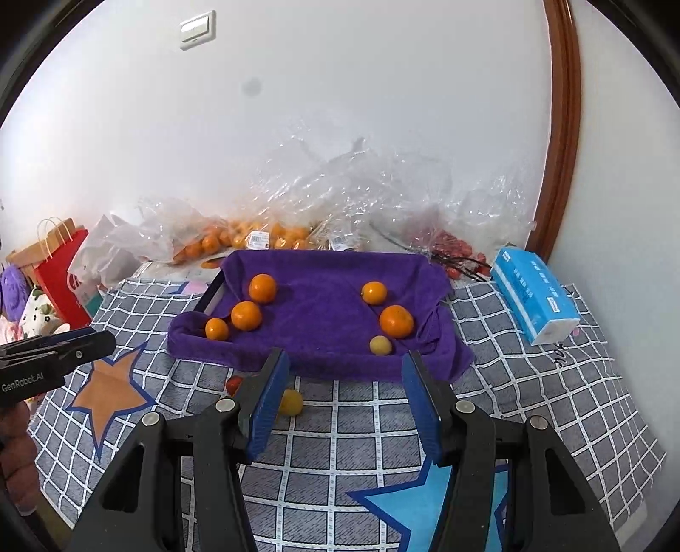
Prompt: Can you estimate how far the purple tray at (319, 361) is from pixel (335, 458)? Answer in mm.
Response: 101 mm

Prompt: Can you estimate how far pixel (153, 213) is from pixel (482, 120)? Answer in mm.
Response: 653 mm

Prompt: Can you estimate how far pixel (259, 170) is from pixel (455, 304)? Answer in mm.
Response: 406 mm

Prompt: Can you estimate how far pixel (123, 282) is from pixel (545, 211)? Answer in mm.
Response: 951 mm

Prompt: For this image, determine the depth of the purple tray at (319, 361). Answer in mm.
Response: 264 mm

Prompt: Which object lies further away from the lens, pixel (455, 304) or pixel (259, 170)?
Response: pixel (259, 170)

